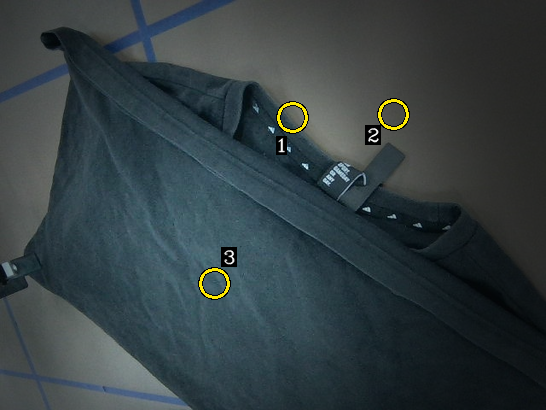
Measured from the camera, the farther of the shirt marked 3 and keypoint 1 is the shirt marked 3.
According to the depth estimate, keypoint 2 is 278 mm from the camera.
